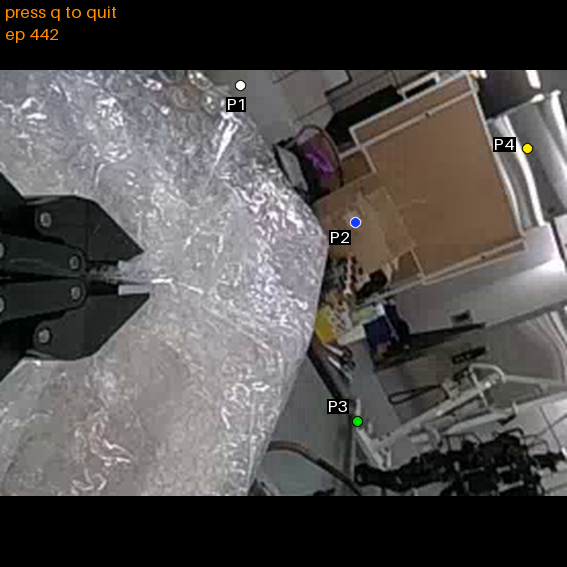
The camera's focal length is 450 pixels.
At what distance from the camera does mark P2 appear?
around 5.7 feet
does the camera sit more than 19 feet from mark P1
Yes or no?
no
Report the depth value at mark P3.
around 10.8 feet
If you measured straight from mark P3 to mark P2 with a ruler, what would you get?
around 6.7 feet
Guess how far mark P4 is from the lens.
around 11.9 feet
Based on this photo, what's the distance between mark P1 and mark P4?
around 8.2 feet
